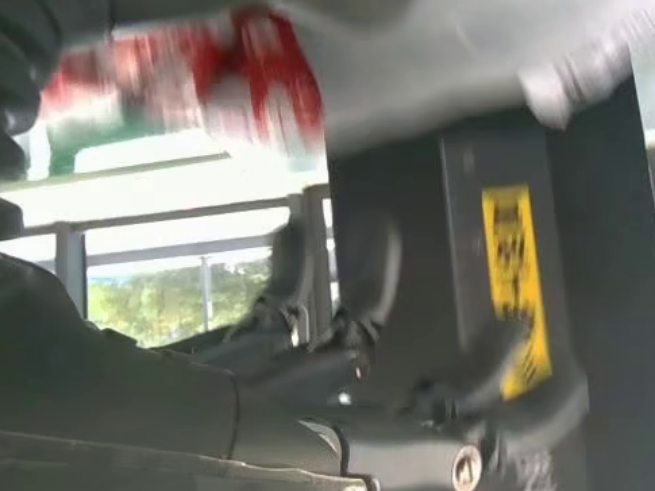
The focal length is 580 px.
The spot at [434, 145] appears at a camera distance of 32.9 centimeters.
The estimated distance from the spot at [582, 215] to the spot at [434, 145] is 9.4 centimeters.
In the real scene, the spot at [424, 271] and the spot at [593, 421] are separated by 12.3 centimeters, point to point.
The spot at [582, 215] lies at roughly 31.4 centimeters from the camera.
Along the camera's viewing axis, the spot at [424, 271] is 31.9 centimeters out.
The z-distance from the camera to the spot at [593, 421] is 29.4 centimeters.
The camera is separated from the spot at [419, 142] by 33.1 centimeters.
